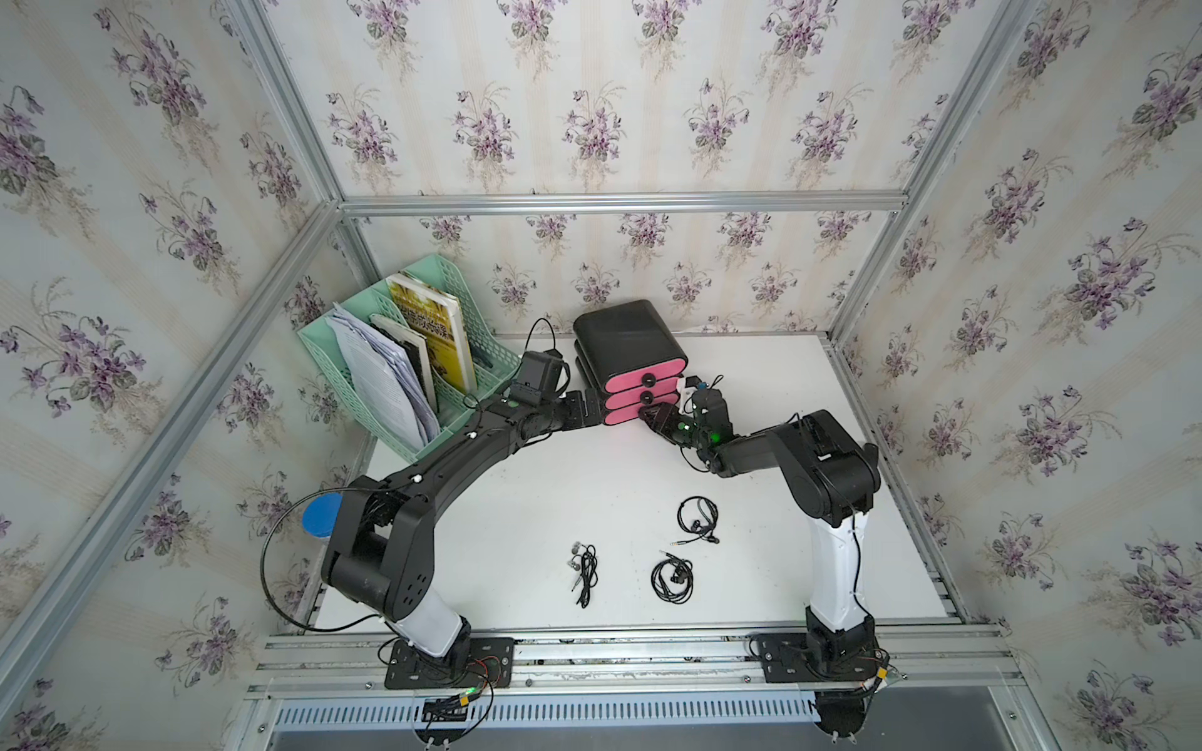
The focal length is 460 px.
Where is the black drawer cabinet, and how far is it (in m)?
(611, 339), 0.998 m
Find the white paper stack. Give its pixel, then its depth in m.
(375, 365), 0.851 m
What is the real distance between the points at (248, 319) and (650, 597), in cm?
80.6
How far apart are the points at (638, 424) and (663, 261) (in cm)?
40.0
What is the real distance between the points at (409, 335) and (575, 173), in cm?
47.7
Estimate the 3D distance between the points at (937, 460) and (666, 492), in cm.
55.2
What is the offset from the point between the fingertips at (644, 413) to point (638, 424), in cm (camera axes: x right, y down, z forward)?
-1.3, 2.7, 1.2
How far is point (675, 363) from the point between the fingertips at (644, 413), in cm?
14.5
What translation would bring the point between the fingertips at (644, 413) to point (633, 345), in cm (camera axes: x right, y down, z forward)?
-2.8, -15.1, -3.9
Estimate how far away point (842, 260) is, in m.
1.10
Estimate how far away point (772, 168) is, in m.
0.94
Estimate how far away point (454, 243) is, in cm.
106.0
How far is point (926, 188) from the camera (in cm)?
92.2
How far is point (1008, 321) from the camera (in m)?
0.77
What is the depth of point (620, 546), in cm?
87.4
